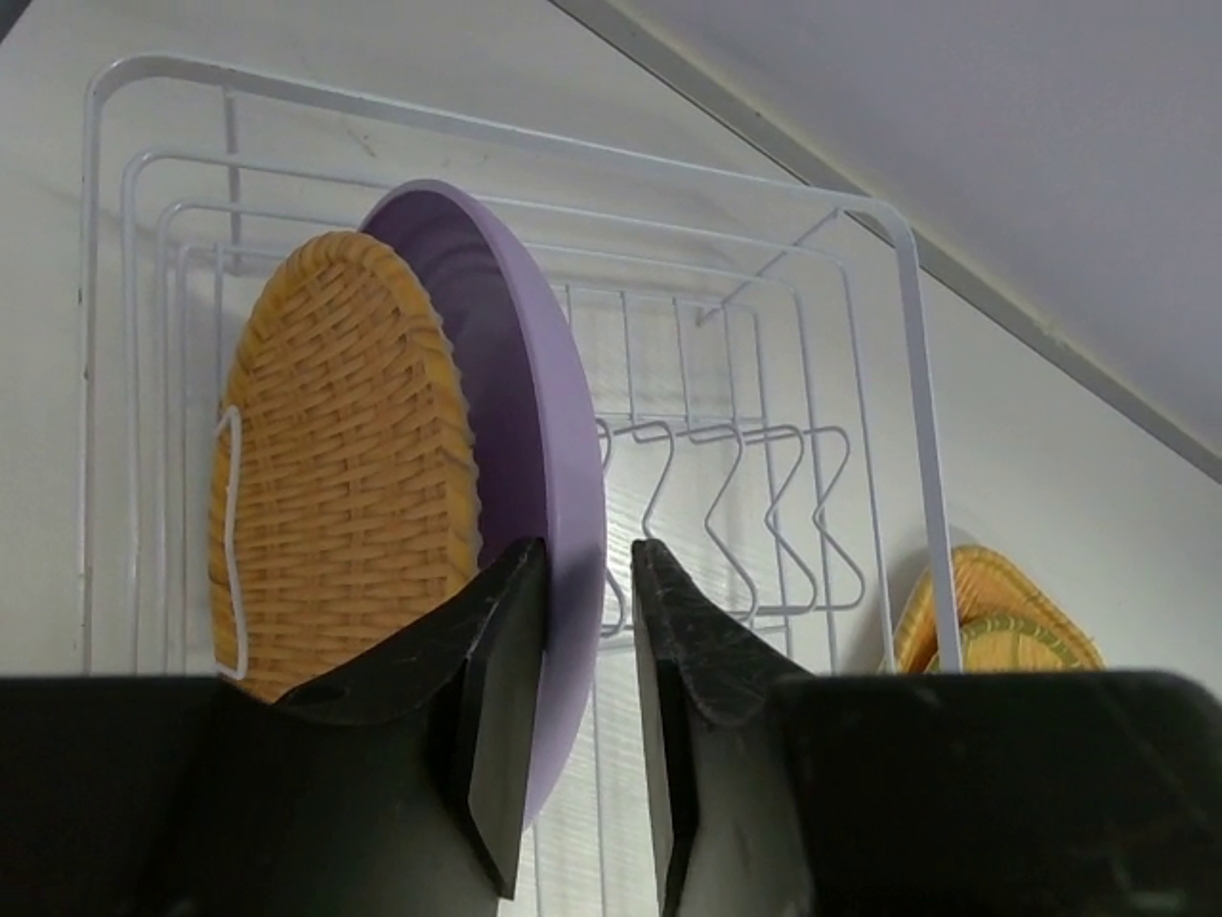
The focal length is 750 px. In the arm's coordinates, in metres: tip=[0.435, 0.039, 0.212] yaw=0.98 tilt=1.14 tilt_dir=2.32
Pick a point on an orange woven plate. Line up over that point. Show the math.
Orange woven plate: pixel (344, 459)
Where the gripper would land: (587, 550)
Offset right in the picture ≈ -0.038 m
Offset up in the picture ≈ 0.030 m
Picture right, in the arm's axes = (cos(yaw), sin(yaw)) = (cos(0.98), sin(0.98)) = (0.557, 0.830)
Picture up, in the arm's axes = (-sin(yaw), cos(yaw)) = (-0.830, 0.557)
Move = offset right × picture right + offset up × picture up = -0.038 × (0.557, 0.830) + 0.030 × (-0.830, 0.557) = (-0.046, -0.015) m
New position = tip + move = (0.435, 0.039) + (-0.046, -0.015) = (0.389, 0.024) m
Length of the move = √((-0.046)² + (-0.015)²) = 0.048 m
Lined up to begin with (within 0.02 m)? 0.048 ≥ 0.02, so no
